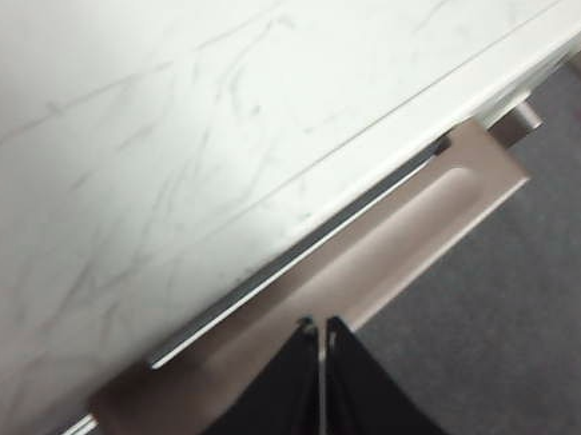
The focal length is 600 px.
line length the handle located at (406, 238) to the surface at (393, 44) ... 5.4 cm.
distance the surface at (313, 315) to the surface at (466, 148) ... 7.0 cm.
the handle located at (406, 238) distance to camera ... 16.3 cm.
